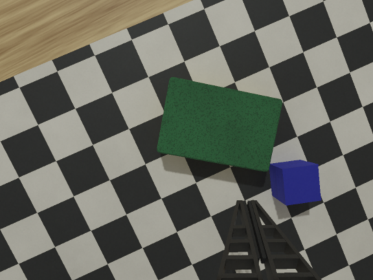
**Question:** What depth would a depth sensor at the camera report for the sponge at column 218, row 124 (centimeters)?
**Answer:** 19.9 cm.

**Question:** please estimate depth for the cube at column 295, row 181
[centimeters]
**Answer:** 20.1 cm.

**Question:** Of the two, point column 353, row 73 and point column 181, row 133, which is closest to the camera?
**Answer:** Point column 181, row 133.

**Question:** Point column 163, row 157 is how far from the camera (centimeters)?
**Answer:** 22.5 cm.

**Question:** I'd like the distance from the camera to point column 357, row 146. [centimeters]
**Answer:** 23.2 cm.

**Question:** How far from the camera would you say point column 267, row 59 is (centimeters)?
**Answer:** 22.4 cm.

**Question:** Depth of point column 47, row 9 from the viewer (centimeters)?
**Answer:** 21.5 cm.

